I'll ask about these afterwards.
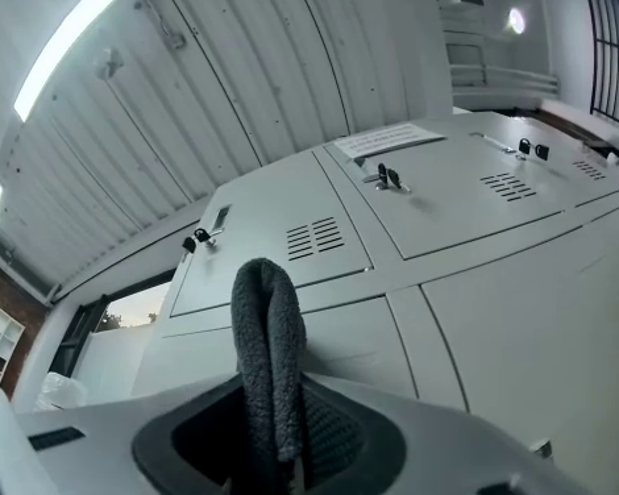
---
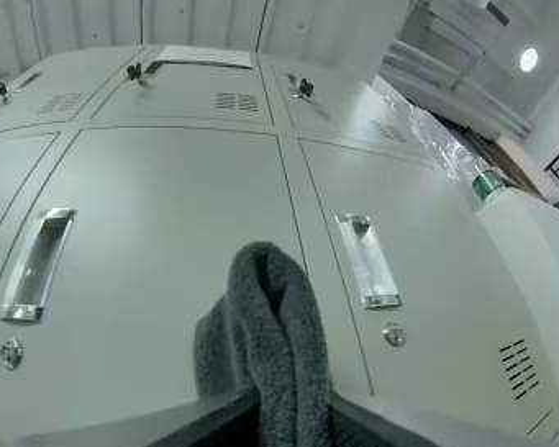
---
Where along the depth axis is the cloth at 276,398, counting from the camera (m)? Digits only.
0.080
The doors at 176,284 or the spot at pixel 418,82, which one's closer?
doors at 176,284
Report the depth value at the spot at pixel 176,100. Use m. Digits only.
0.367
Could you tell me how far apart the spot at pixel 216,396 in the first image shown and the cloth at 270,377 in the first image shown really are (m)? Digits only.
0.028
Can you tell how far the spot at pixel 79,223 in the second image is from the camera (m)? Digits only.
0.191
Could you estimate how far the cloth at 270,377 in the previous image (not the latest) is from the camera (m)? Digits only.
0.082
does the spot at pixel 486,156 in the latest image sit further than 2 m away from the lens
yes
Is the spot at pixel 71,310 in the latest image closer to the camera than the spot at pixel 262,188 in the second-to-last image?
yes
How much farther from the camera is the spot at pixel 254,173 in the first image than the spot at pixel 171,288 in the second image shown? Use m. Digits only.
0.356
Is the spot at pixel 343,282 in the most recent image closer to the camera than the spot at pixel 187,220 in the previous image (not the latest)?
yes
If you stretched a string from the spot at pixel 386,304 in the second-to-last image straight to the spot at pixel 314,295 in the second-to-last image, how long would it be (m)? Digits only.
0.067
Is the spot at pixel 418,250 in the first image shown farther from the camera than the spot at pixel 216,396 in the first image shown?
yes
